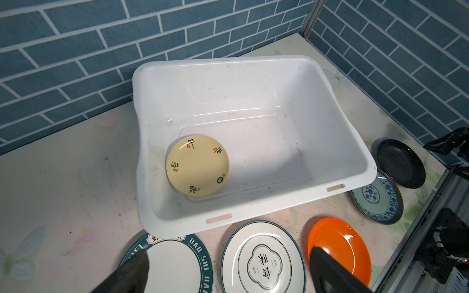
Out of the black plate seen at (399,162) and the cream plate seen at (197,162), the one further from the camera is the black plate.
The estimated width of the white plastic bin is 0.418 m.
